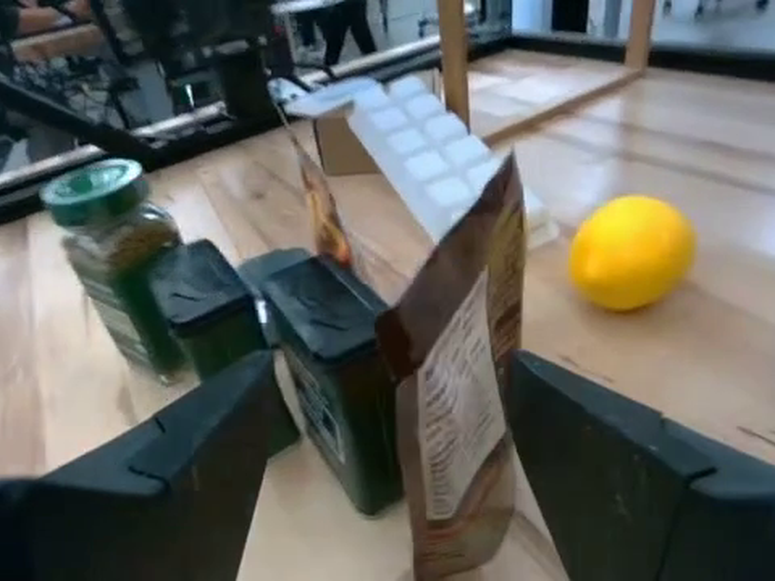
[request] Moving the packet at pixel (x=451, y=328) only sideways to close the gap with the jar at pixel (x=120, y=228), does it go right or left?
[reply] left
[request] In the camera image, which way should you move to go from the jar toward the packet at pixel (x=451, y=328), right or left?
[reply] right
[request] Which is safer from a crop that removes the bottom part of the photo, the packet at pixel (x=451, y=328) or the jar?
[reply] the jar
